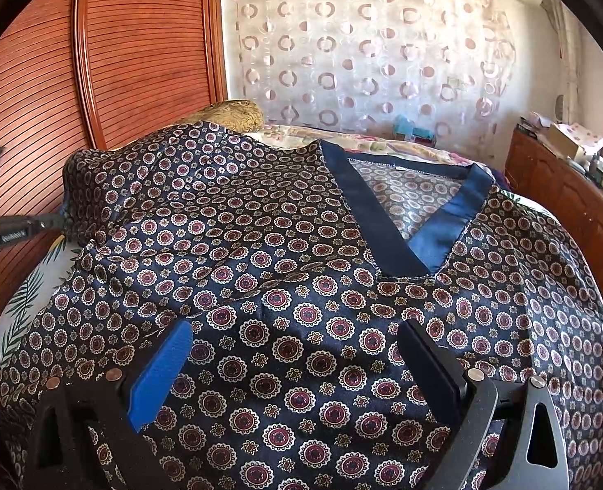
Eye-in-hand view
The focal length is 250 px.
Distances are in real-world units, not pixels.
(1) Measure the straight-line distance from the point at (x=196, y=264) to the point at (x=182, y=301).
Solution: Straight-line distance, the point at (x=196, y=264) to the point at (x=182, y=301): 1.7 in.
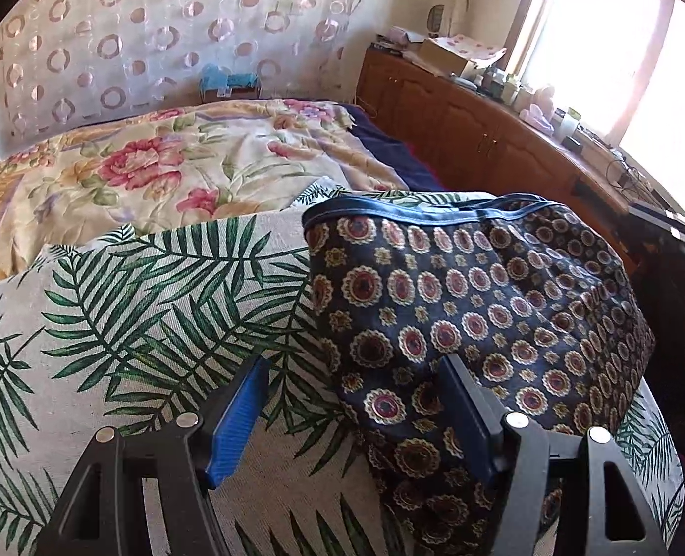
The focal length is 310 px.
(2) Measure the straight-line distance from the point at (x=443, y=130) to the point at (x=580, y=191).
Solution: Straight-line distance, the point at (x=443, y=130) to the point at (x=580, y=191): 28.5 in.
